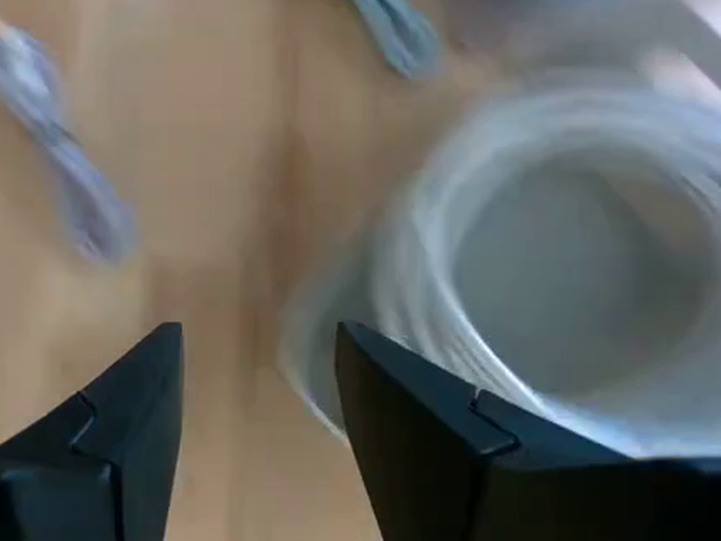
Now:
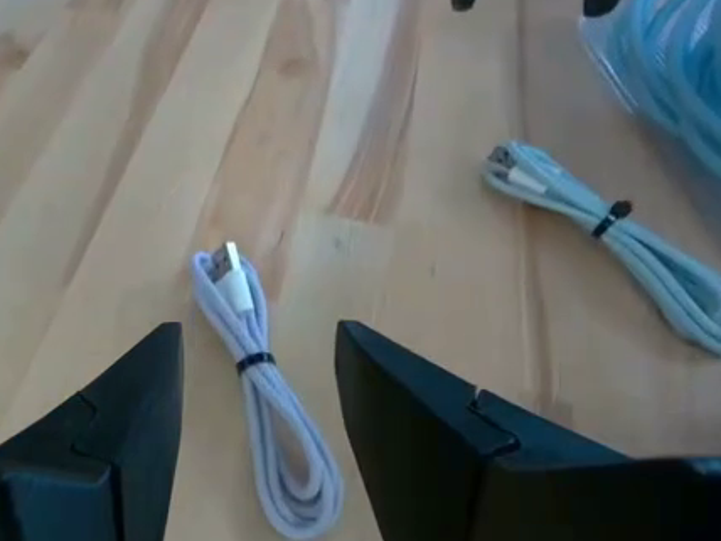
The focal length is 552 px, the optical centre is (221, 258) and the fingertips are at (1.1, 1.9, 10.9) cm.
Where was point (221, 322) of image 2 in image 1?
[17, 107]
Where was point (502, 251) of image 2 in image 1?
[259, 5]
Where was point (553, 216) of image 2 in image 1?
out of view
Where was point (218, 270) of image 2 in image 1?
[8, 61]
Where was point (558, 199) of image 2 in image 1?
out of view
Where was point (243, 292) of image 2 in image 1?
[37, 81]
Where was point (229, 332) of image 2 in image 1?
[29, 118]
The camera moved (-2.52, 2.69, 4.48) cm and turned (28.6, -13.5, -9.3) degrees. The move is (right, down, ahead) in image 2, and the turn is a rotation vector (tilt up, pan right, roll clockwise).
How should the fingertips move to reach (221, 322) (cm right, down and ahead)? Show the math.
Match in image 1: (17, 107)
Lens distortion: small
With the camera's turn undone = (17, 107) rotated by (-28.6, 13.5, 9.3) degrees = (162, 370)
Disparity in x = 162 - 221 = -59 px
Pixels from centre = 162 - 221 = -59 px
Depth = (focal length * move right - pixels from centre * move ahead) / disparity = (552 * (-2.52) - (-59) * 4.48) / (-59) = (-1391.04 - (-264.32)) / (-59) = -1126.72 / (-59) = 19.1 cm
Right of the camera = (x - centre x) * depth / focal length = (221 - 221) * 19.1 / 552 = 0.0 cm
Down from the camera = (y - centre y) * depth / focal length = (322 - 258) * 19.1 / 552 = 2.2 cm
From the fingertips = (right, down, depth) - fingertips = (0.0, 2.2, 19.1) - (1.1, 1.9, 10.9) = (-1.1, 0.3, 8.2) cm
Between the fingers? no
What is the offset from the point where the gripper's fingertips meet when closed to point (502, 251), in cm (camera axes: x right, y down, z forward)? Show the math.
Match in image 1: (259, 5)
Lens distortion: small
With the camera's turn undone = (259, 5) rotated by (-28.6, 13.5, 9.3) degrees = (404, 311)
Disparity in x = 404 - 502 = -98 px
Pixels from centre = 404 - 221 = 183 px
Depth = (focal length * move right - pixels from centre * move ahead) / disparity = (552 * (-2.52) - 183 * 4.48) / (-98) = (-1391.04 - 819.84) / (-98) = -2210.88 / (-98) = 22.6 cm
Right of the camera = (x - centre x) * depth / focal length = (502 - 221) * 22.6 / 552 = 11.5 cm
Down from the camera = (y - centre y) * depth / focal length = (251 - 258) * 22.6 / 552 = -0.3 cm
From the fingertips = (right, down, depth) - fingertips = (11.5, -0.3, 22.6) - (1.1, 1.9, 10.9) = (10.4, -2.2, 11.7) cm
Between the fingers? no
